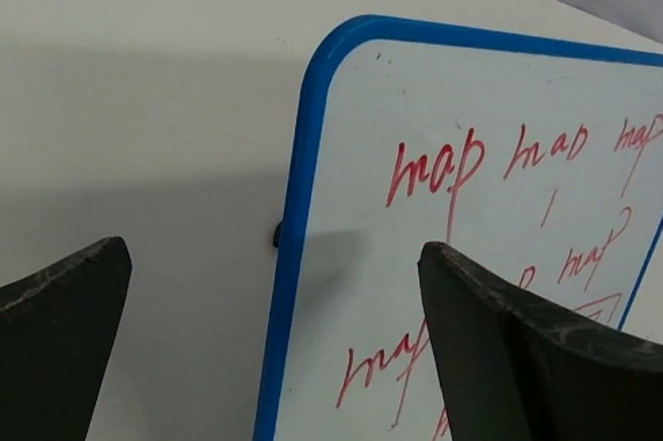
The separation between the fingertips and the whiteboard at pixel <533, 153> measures 5 inches.
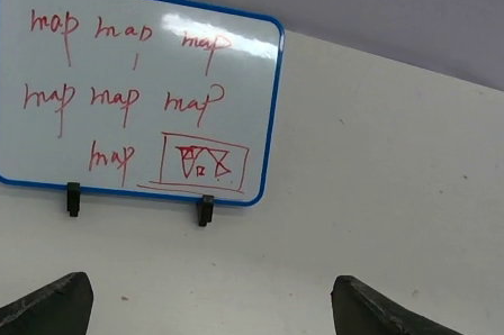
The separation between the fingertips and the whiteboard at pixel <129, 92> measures 15 inches.
